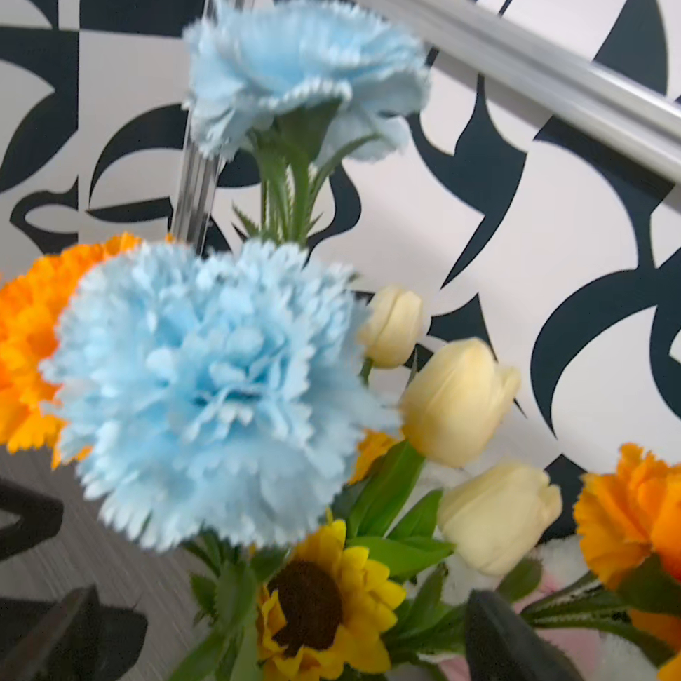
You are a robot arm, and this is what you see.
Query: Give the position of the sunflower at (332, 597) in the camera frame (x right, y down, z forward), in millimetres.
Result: (11, 96, 190)
